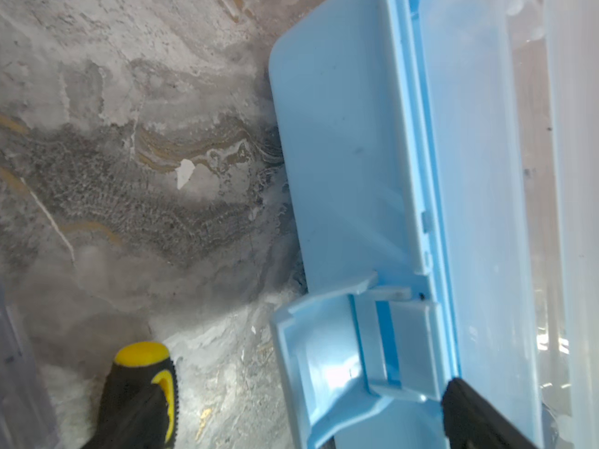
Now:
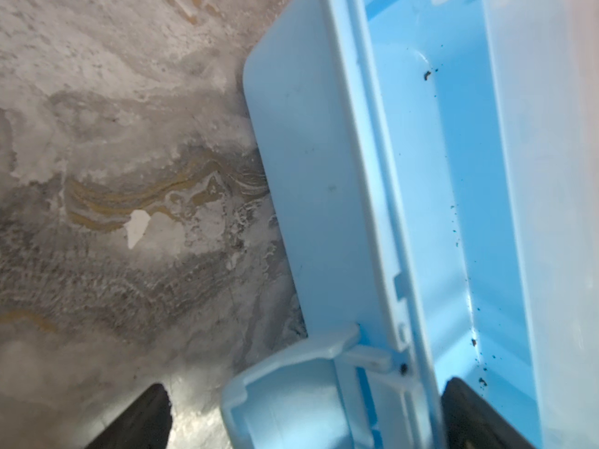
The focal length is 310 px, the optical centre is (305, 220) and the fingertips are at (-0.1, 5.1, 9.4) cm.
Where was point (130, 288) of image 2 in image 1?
[176, 220]
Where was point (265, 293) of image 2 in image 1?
[276, 245]
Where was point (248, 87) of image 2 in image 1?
[272, 77]
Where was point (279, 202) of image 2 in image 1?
[293, 169]
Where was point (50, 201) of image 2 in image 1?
[124, 141]
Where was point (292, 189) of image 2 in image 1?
[308, 159]
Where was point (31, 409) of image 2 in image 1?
[97, 303]
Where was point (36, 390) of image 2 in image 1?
[102, 289]
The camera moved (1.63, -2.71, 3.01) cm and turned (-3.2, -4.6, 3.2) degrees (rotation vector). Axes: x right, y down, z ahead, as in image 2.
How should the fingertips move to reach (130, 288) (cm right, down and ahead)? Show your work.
In image 1: (176, 220)
Lens distortion: small
With the camera's turn undone = (176, 220) rotated by (3.2, 4.6, -3.2) degrees = (204, 209)
Parallax in y = 209 - 288 = -79 px
Pixels from centre = 209 - 220 = -11 px
Depth = (focal length * move down - pixels from centre * move ahead) / parallax = (310 * (-2.71) - (-11) * 3.01) / (-79) = (-840.1 - (-33.11)) / (-79) = -806.99 / (-79) = 10.2 cm
Right of the camera = (x - centre x) * depth / focal length = (130 - 305) * 10.2 / 310 = -5.8 cm
Down from the camera = (y - centre y) * depth / focal length = (288 - 220) * 10.2 / 310 = 2.2 cm
From the fingertips = (right, down, depth) - fingertips = (-5.8, 2.2, 10.2) - (-0.1, 5.1, 9.4) = (-5.7, -2.9, 0.8) cm
Between the fingers? no
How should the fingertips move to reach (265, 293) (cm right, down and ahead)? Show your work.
In image 1: (276, 245)
Lens distortion: small
With the camera's turn undone = (276, 245) rotated by (3.2, 4.6, -3.2) degrees = (302, 228)
Parallax in y = 228 - 293 = -65 px
Pixels from centre = 228 - 220 = 8 px
Depth = (focal length * move down - pixels from centre * move ahead) / parallax = (310 * (-2.71) - 8 * 3.01) / (-65) = (-840.1 - 24.08) / (-65) = -864.18 / (-65) = 13.3 cm
Right of the camera ≈ -1.7 cm
Down from the camera ≈ 2.9 cm
From the fingertips = (right, down, depth) - fingertips = (-1.7, 2.9, 13.3) - (-0.1, 5.1, 9.4) = (-1.6, -2.2, 3.9) cm
Between the fingers? no
